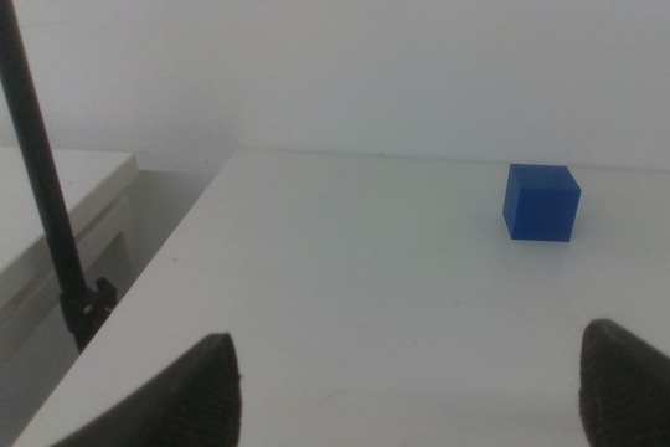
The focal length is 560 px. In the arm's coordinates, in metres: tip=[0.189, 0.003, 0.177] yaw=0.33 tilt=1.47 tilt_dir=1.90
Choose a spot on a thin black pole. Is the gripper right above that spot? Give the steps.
Thin black pole: pixel (44, 186)
Spot straight below the gripper: below the picture
Error right in the picture ≈ -0.268 m
Error up in the picture ≈ 0.306 m
Picture right, in the arm's axes = (cos(yaw), sin(yaw)) = (cos(0.33), sin(0.33)) = (0.946, 0.324)
Picture up, in the arm's axes = (-sin(yaw), cos(yaw)) = (-0.324, 0.946)
Move = error right * picture right + error up * picture up = -0.268 * (0.946, 0.324) + 0.306 * (-0.324, 0.946) = (-0.353, 0.203) m
Goal = tip + move = (0.189, 0.003) + (-0.353, 0.203) = (-0.164, 0.206) m
Length of the move = sqrt((-0.353)^2 + 0.203^2) = 0.407 m
Lined up (within 0.02 m)? 0.407 >= 0.02, so no
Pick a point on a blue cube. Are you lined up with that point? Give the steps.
Blue cube: pixel (542, 201)
Spot straight below the gripper: below the picture
Error right in the picture ≈ 0.122 m
Error up in the picture ≈ 0.329 m
Picture right, in the arm's axes = (cos(yaw), sin(yaw)) = (cos(0.33), sin(0.33)) = (0.946, 0.324)
Picture up, in the arm's axes = (-sin(yaw), cos(yaw)) = (-0.324, 0.946)
Move = error right * picture right + error up * picture up = 0.122 * (0.946, 0.324) + 0.329 * (-0.324, 0.946) = (0.009, 0.351) m
Goal = tip + move = (0.189, 0.003) + (0.009, 0.351) = (0.198, 0.354) m
Length of the move = sqrt(0.009^2 + 0.351^2) = 0.351 m
Lined up (within 0.02 m)? 0.351 >= 0.02, so no
